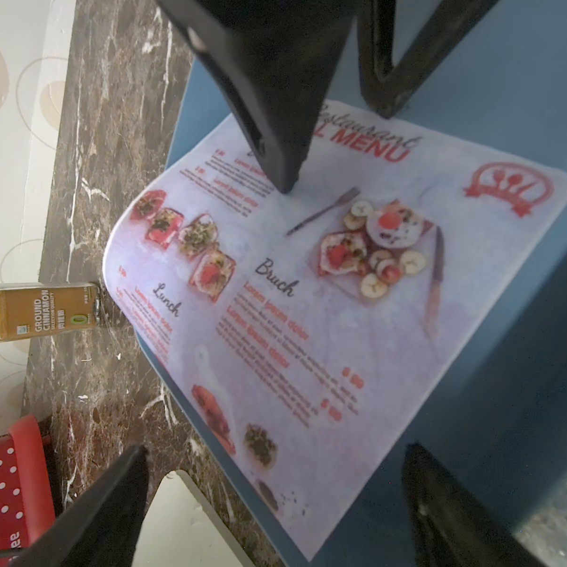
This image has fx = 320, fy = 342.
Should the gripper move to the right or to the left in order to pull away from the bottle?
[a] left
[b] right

b

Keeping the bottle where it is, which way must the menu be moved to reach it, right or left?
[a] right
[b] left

b

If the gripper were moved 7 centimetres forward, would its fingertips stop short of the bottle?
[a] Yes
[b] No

a

